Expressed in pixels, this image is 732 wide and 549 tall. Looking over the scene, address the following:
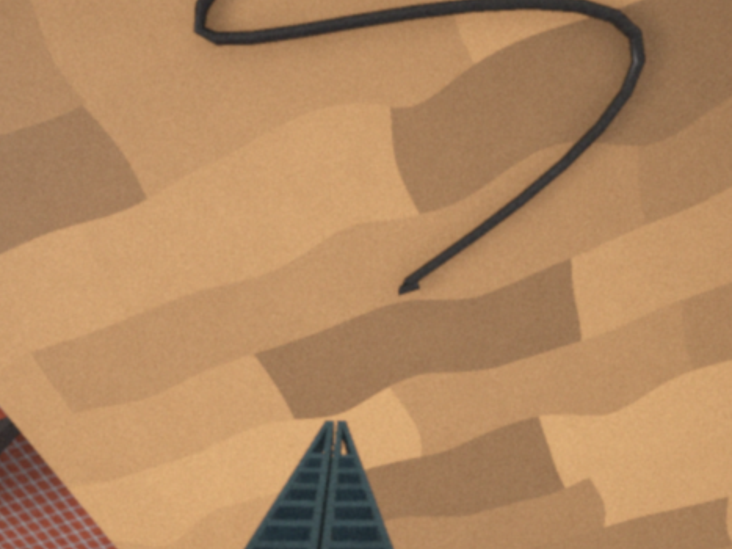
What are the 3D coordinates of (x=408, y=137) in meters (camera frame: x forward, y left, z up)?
(0.226, -0.018, 0.057)

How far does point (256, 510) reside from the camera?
1.005 ft

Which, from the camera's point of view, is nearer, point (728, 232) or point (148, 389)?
point (728, 232)

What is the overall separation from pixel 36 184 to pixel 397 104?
16.1cm

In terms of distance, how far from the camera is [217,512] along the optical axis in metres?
0.307

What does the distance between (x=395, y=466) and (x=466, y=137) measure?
0.592ft

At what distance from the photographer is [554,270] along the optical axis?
24.8cm

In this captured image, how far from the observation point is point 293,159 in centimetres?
22.9

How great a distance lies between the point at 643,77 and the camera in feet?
0.709

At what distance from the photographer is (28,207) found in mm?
238

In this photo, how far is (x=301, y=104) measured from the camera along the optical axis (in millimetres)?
221

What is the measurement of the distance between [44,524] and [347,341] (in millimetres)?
1761

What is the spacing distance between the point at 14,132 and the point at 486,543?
326 mm

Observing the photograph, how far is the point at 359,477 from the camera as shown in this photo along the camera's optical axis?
0.407ft

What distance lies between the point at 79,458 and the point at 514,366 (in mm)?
244

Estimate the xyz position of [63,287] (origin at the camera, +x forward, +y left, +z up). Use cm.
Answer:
(25.3, 14.4, -0.7)

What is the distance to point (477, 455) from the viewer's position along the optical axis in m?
0.289

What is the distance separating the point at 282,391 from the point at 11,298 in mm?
138

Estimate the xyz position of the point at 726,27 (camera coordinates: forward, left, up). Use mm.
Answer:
(209, -139, 95)
